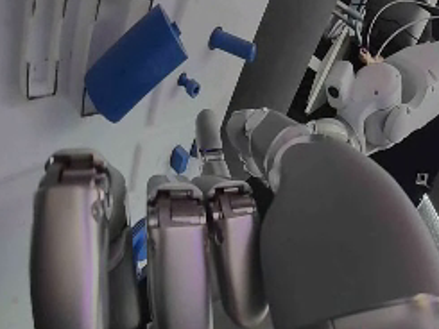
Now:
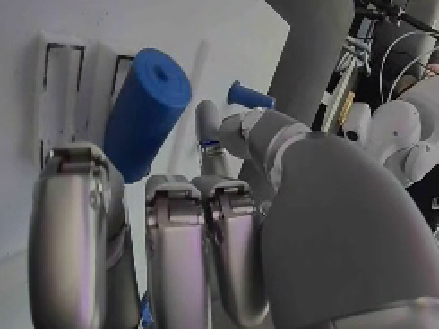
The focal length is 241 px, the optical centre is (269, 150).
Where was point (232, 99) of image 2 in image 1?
[214, 44]
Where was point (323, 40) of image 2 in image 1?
[312, 1]
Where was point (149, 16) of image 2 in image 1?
out of view
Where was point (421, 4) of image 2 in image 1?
out of view
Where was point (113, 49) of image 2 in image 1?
out of view
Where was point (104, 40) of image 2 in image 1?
out of view
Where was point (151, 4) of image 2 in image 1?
out of view
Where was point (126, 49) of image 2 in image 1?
out of view
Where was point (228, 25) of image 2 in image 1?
out of view
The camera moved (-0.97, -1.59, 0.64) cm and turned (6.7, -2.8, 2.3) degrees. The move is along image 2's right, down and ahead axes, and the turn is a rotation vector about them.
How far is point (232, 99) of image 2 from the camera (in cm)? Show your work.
In image 1: (214, 44)
Lens distortion: too large to triangulate
Depth by eye: about 22.7 cm
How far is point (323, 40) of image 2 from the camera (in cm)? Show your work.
In image 1: (312, 1)
Lens distortion: too large to triangulate
Depth by eye: about 48.2 cm
